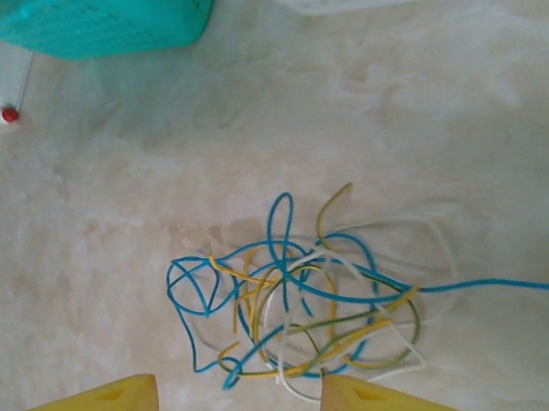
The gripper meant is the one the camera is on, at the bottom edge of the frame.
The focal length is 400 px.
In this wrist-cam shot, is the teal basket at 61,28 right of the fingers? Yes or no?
No
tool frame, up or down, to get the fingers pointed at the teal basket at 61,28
Up.
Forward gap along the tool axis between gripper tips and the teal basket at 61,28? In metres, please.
0.24 metres.
